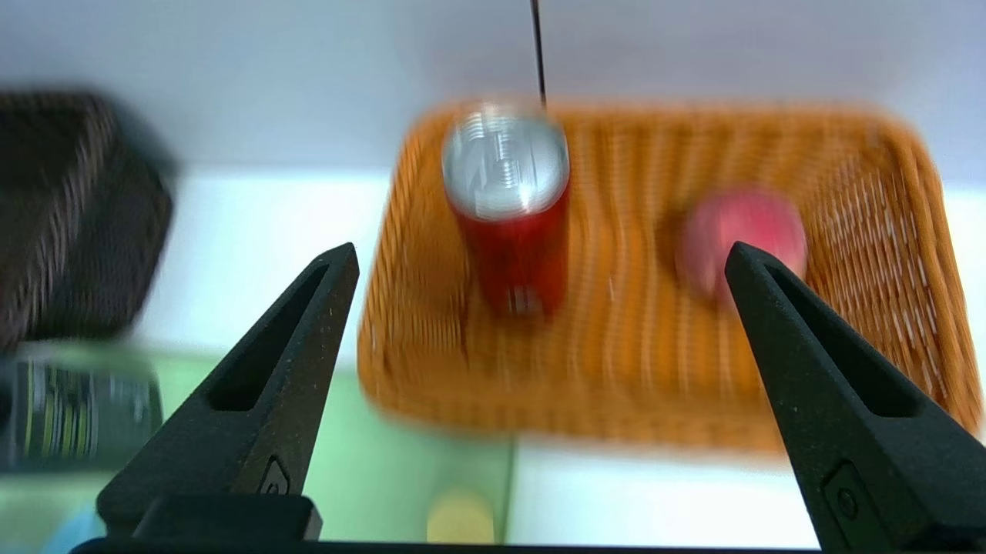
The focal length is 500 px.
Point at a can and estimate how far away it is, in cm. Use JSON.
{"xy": [504, 152], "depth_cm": 22.8}
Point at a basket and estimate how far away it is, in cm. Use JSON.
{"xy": [632, 372], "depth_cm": 32.4}
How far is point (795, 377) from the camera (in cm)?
9.6
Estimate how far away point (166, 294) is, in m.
0.403
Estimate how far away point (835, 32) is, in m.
0.257
